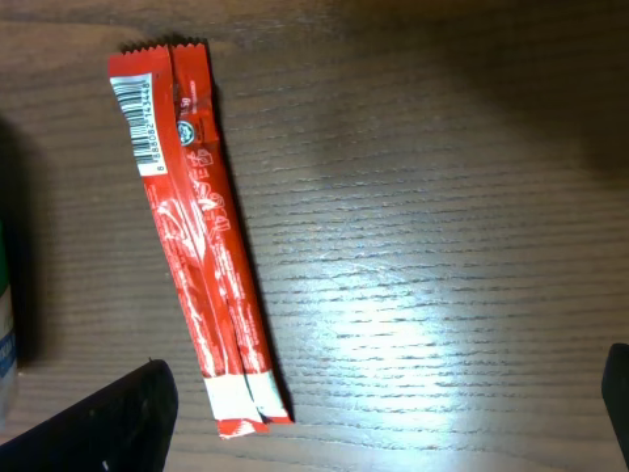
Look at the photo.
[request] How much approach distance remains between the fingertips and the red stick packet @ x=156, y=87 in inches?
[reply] 2.8
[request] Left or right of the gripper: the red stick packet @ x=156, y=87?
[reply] left
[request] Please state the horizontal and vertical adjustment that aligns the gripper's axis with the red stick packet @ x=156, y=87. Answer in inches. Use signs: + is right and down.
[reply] (-2.8, -2.3)
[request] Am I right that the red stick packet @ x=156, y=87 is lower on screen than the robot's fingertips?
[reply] no
